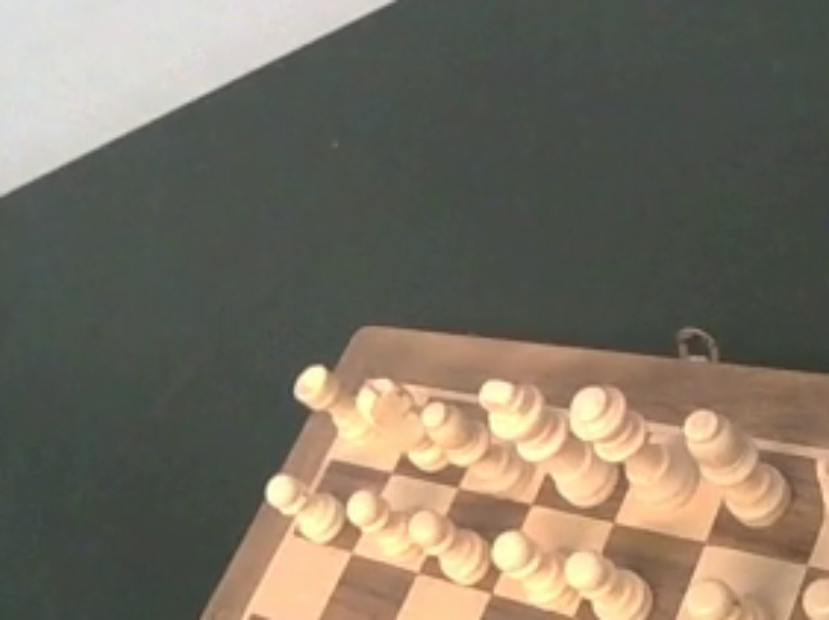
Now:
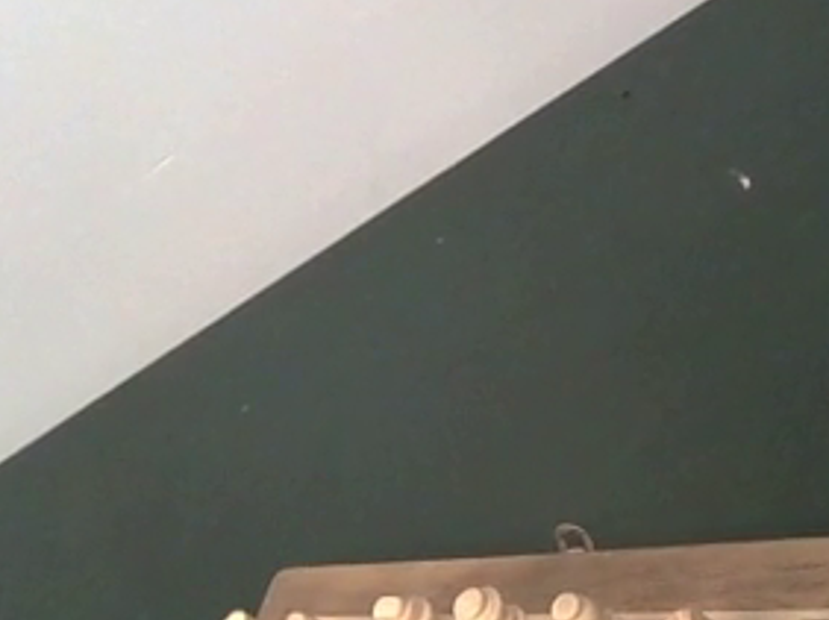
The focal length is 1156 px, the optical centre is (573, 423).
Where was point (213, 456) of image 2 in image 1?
[295, 191]
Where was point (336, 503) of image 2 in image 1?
[427, 263]
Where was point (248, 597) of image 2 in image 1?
[327, 348]
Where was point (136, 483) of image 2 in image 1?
[210, 207]
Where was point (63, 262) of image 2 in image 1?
out of view
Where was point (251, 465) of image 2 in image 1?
[337, 207]
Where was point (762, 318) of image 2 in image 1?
out of view
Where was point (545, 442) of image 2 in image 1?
[672, 231]
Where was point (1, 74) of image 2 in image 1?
out of view
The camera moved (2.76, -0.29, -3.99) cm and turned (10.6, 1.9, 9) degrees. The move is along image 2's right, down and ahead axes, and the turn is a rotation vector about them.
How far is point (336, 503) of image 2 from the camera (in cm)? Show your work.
In image 1: (427, 263)
Lens distortion: small
Without the rotation = (427, 263) rotated by (-10.6, -1.9, -9) degrees = (383, 505)
Parallax in x = 383 − 336 = 47 px
Pixels from centre = 383 − 573 = -190 px
Depth = (focal length × move right − pixels from centre × move ahead) ÷ parallax = (1156 × 2.76 − (-190) × (-3.99)) ÷ 47 = (3190.56 − 758.1) ÷ 47 = 2432.46 ÷ 47 = 51.8 cm
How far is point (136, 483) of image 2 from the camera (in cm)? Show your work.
In image 1: (210, 207)
Lens distortion: small
Without the rotation = (210, 207) rotated by (-10.6, -1.9, -9) degrees = (160, 483)
Parallax in x = 160 − 136 = 24 px
Pixels from centre = 160 − 573 = -413 px
Depth = (focal length × move right − pixels from centre × move ahead) ÷ parallax = (1156 × 2.76 − (-413) × (-3.99)) ÷ 24 = (3190.56 − 1647.87) ÷ 24 = 1542.69 ÷ 24 = 64.3 cm
